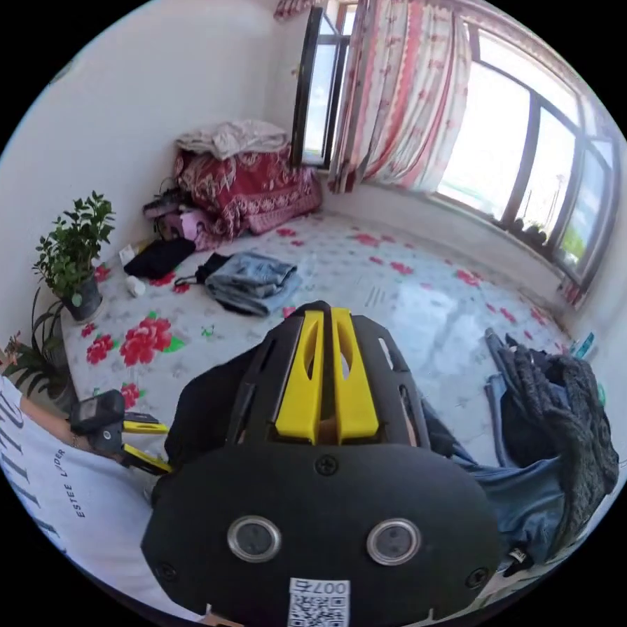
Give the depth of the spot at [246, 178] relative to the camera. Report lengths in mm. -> 942mm.
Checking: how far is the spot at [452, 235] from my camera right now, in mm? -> 1280mm.
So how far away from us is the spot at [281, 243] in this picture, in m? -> 1.068m.
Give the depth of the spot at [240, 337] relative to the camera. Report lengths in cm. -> 56.0cm.
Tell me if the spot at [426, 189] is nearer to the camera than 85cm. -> Nope.
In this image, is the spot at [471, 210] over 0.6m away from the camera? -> Yep.
